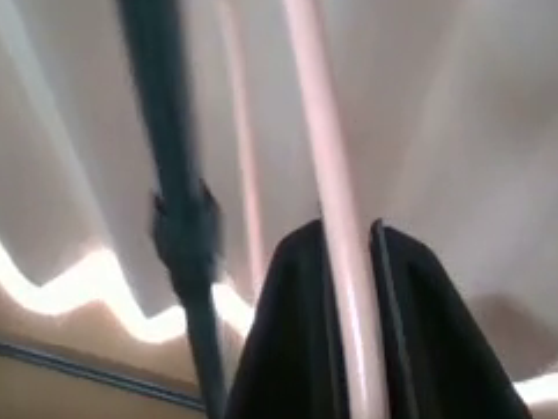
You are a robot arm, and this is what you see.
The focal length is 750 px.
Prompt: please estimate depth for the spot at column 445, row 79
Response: 610 millimeters.

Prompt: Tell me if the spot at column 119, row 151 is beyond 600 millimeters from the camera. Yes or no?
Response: Yes.

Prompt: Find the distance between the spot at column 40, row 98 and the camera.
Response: 727 millimeters.

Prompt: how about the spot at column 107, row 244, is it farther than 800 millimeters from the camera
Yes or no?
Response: Yes.

